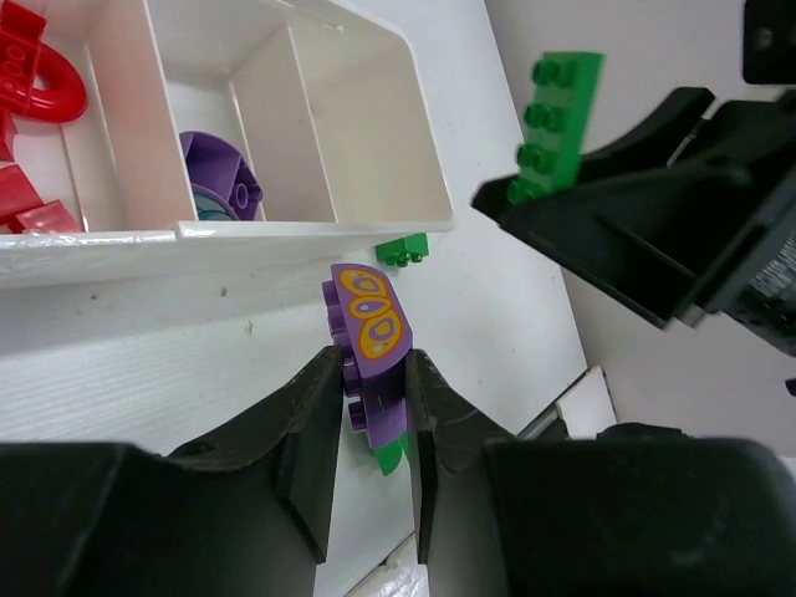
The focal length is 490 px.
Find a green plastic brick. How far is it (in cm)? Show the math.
Location: (565, 75)
Opposite edges: (542, 195), (570, 52)
Size in the image = √((570 − 542)² + (195 − 52)²) = 146 px
Actual size ≈ 5.1 cm
Distance from the camera = focal length × actual size / size in the image = 490 × 5.1 / 146 = 17.1 cm
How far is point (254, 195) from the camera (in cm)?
27.0
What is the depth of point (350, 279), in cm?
17.1
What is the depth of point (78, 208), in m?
0.234
